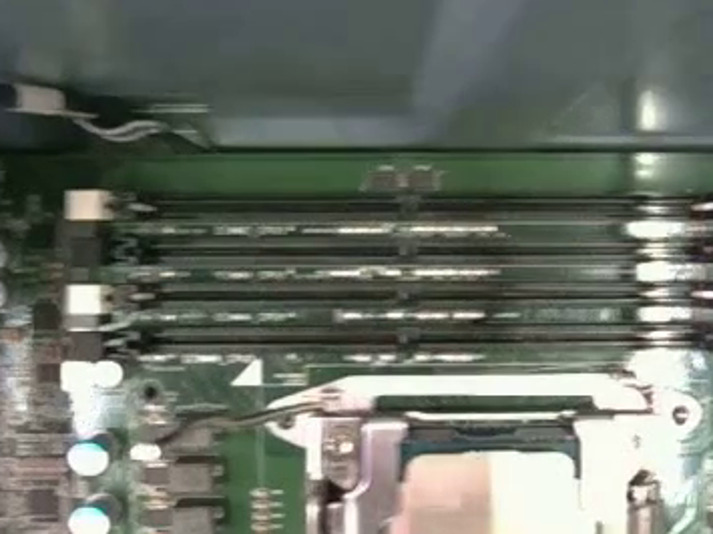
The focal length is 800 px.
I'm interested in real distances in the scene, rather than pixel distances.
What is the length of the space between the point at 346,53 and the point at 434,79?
0.019 metres

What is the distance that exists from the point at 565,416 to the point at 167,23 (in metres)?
0.130

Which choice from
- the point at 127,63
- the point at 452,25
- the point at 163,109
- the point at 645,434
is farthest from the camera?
the point at 645,434

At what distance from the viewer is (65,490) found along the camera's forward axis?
19.1 cm

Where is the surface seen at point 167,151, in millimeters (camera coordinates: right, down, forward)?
(-44, -27, 190)

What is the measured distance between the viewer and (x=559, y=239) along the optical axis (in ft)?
0.618

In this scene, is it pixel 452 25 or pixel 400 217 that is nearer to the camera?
pixel 452 25

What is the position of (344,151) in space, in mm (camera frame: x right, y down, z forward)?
(-3, -27, 190)

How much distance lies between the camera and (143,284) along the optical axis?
7.31 inches

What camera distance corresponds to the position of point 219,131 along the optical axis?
0.184m

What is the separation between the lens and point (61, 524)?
0.191 m

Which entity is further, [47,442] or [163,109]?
[47,442]

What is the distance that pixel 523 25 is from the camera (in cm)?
9.7

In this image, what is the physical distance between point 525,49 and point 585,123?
64 mm

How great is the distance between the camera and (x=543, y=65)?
116 mm

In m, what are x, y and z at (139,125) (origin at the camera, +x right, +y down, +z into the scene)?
(-0.045, -0.029, 0.167)

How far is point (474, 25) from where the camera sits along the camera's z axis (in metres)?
0.097

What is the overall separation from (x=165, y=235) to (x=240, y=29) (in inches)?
3.61

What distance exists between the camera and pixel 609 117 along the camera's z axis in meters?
0.158

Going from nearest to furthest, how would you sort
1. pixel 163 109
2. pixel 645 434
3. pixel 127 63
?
pixel 127 63 < pixel 163 109 < pixel 645 434

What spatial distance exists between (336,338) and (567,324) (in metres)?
0.055

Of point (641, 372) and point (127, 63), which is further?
point (641, 372)

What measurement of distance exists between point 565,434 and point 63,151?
0.136 metres
